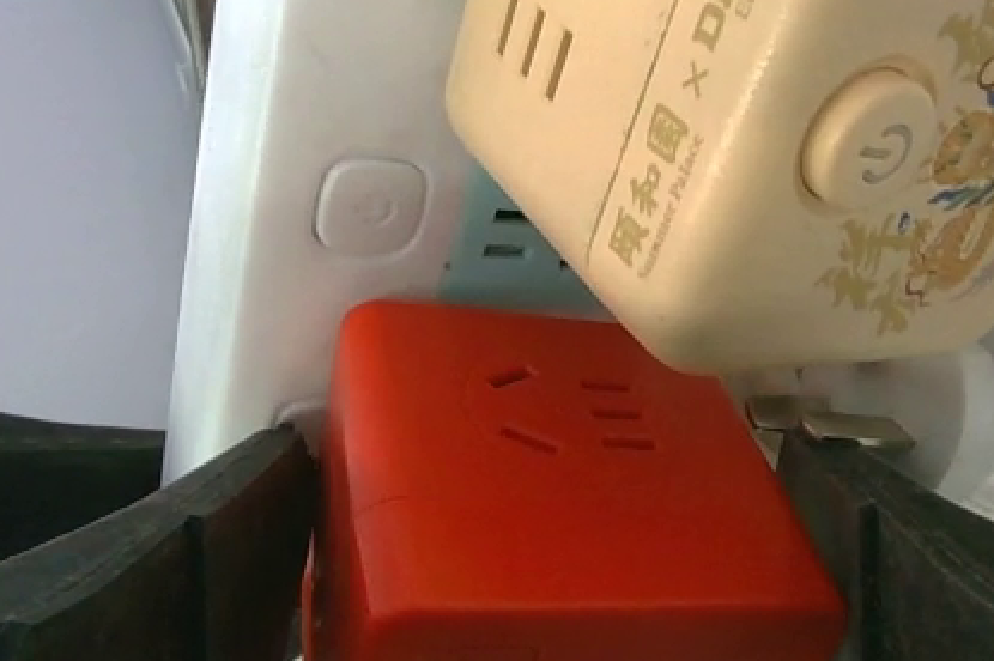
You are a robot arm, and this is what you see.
<question>Fingertips to the red plug, what's the distance? No need to be exact. Reply in plain English.</question>
<answer>Measured from the fingertips, the red plug is 2 inches away.</answer>
